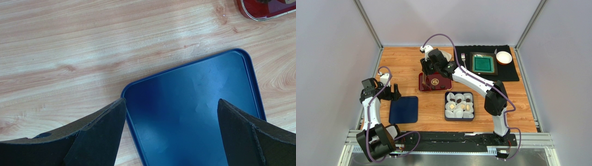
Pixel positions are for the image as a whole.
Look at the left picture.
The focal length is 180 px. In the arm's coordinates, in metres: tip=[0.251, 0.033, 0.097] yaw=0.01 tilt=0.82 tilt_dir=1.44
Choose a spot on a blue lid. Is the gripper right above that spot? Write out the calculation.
Blue lid: at (196, 105)
Spot straight below the gripper: (162, 92)
Gap right in the image ≈ 0.049 m
Gap up in the image ≈ -0.019 m
Image right, in the arm's axes = (cos(yaw), sin(yaw)) = (cos(0.01), sin(0.01)) = (1.000, 0.010)
Image up, in the arm's axes = (-sin(yaw), cos(yaw)) = (-0.010, 1.000)
Move = gap right × image right + gap up × image up = 0.049 × (1.000, 0.010) + (-0.019) × (-0.010, 1.000) = (0.049, -0.019) m
New position = tip + move = (0.251, 0.033) + (0.049, -0.019) = (0.300, 0.014) m
Distance to move = √(0.049² + (-0.019)²) = 0.053 m
Lined up (within 0.02 m)? 0.053 ≥ 0.02, so no
